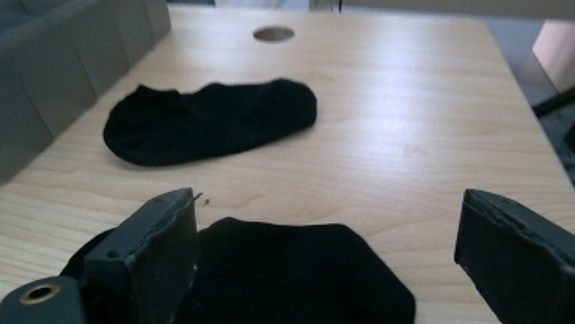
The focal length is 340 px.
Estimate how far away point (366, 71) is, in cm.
33.3
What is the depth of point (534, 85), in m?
1.623
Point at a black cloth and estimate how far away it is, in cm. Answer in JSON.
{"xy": [168, 128], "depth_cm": 25.5}
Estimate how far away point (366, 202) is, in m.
0.214
